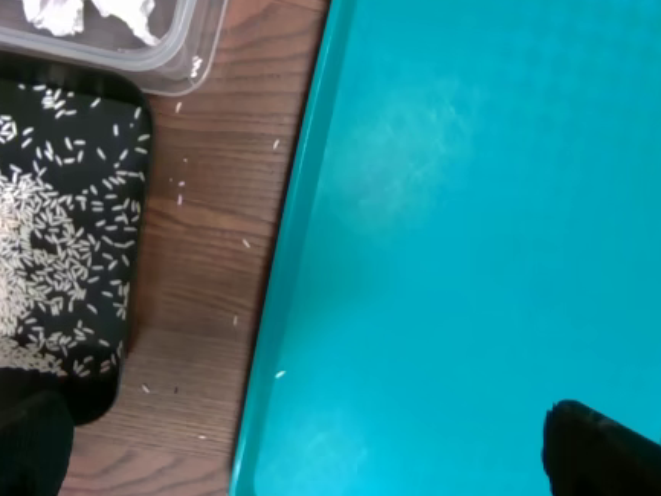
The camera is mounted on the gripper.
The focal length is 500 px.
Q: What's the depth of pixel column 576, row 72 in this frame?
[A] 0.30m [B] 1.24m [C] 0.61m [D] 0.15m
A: A
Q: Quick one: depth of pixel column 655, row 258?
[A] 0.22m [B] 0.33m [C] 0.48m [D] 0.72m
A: B
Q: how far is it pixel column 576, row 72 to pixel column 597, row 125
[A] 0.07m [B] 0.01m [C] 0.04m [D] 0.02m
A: C
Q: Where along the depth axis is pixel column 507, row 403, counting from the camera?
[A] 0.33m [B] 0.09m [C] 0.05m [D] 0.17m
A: A
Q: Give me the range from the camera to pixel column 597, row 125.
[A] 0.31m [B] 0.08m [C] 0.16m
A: A
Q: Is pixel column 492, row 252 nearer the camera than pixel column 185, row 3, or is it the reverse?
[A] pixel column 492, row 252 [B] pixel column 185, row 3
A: B
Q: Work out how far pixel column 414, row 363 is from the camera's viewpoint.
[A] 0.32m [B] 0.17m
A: A
